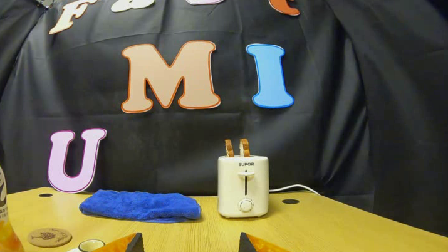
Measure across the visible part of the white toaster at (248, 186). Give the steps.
Actual span: about 12.2 cm
Opposite edges: (217, 186), (268, 186)
Span in pixels = 268 - 217 = 51 px
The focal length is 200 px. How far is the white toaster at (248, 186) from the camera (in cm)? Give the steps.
Depth = focal length * actual span / span in pixels = 200 * 12.2 / 51 = 47.8 cm
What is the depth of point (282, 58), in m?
0.673
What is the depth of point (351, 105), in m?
0.579
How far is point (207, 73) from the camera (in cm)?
71.3
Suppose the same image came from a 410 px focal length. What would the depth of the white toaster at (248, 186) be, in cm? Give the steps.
Depth = focal length * actual span / span in pixels = 410 * 12.2 / 51 = 98.1 cm
